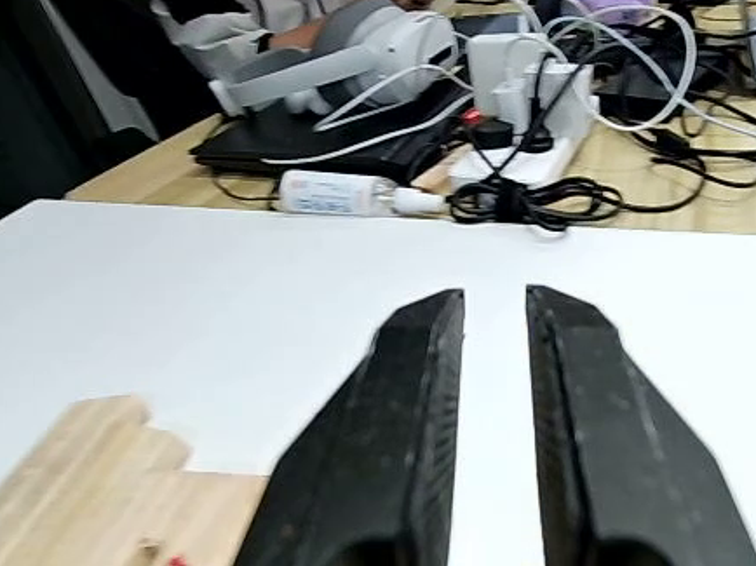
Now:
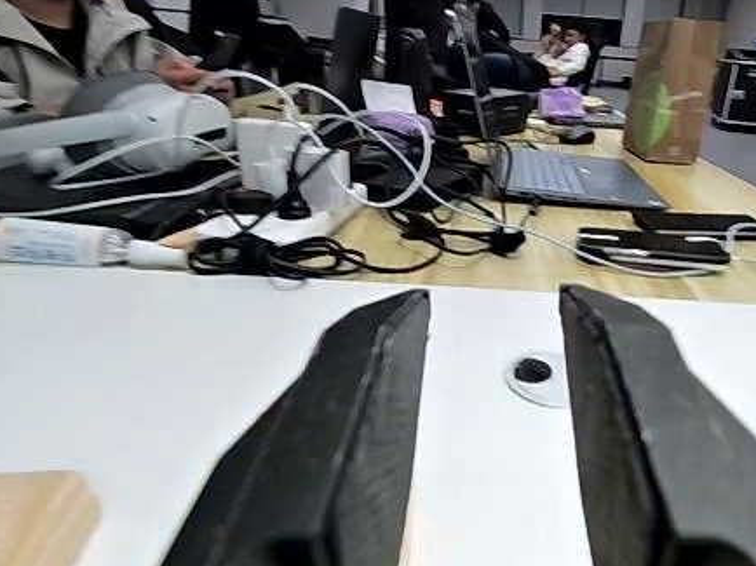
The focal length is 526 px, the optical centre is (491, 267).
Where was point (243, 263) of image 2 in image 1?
[500, 210]
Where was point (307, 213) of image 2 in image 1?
[550, 143]
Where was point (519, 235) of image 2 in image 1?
out of view
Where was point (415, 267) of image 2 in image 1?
[678, 204]
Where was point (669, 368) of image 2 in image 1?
on the gripper
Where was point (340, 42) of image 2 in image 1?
out of view
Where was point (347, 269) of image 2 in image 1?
[605, 212]
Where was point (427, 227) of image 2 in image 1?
[680, 147]
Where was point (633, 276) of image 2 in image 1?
out of view
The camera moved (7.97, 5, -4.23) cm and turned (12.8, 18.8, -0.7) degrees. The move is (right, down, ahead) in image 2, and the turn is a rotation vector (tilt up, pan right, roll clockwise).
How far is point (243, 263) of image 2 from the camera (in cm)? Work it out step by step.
In image 1: (500, 210)
Lens distortion: small
With the camera's turn undone = (500, 210) rotated by (-12.8, -18.8, 0.7) degrees = (321, 328)
Shift in x = 321 − 243 = 78 px
Pixels from centre = 321 − 491 = -170 px
Depth = (focal length × move right − pixels from centre × move ahead) ÷ shift = (526 × 7.97 − (-170) × (-4.23)) ÷ 78 = (4192.22 − 719.1) ÷ 78 = 3473.12 ÷ 78 = 44.5 cm
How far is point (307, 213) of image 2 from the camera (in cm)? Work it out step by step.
In image 1: (550, 143)
Lens distortion: small
With the camera's turn undone = (550, 143) rotated by (-12.8, -18.8, 0.7) degrees = (376, 262)
Shift in x = 376 − 307 = 69 px
Pixels from centre = 376 − 491 = -115 px
Depth = (focal length × move right − pixels from centre × move ahead) ÷ shift = (526 × 7.97 − (-115) × (-4.23)) ÷ 69 = (4192.22 − 486.45) ÷ 69 = 3705.77 ÷ 69 = 53.7 cm
